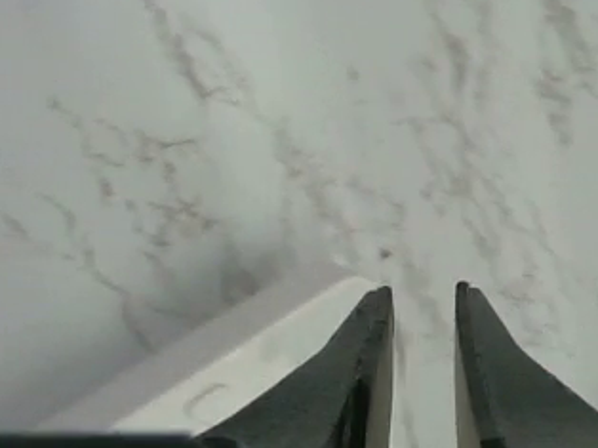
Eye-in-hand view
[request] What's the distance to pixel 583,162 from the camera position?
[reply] The depth is 43.4 centimeters.
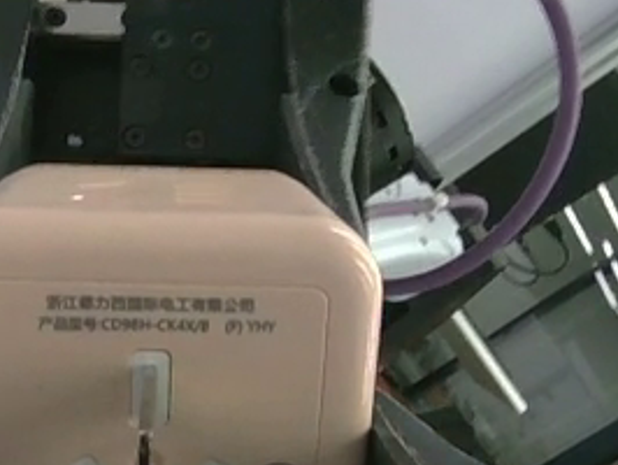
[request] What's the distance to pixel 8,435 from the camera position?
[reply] The depth is 10.6 centimeters.
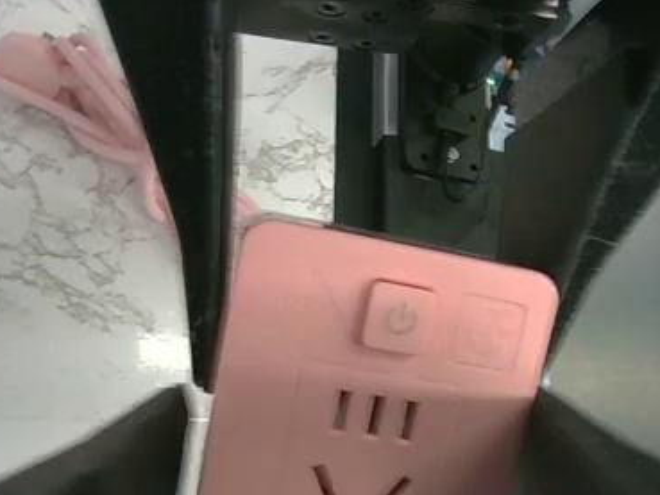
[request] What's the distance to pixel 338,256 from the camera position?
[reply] The depth is 12.4 centimeters.
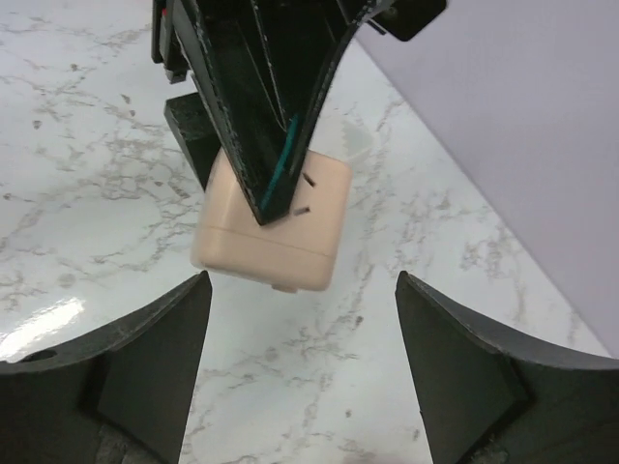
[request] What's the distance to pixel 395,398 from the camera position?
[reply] The depth is 39.7 centimeters.
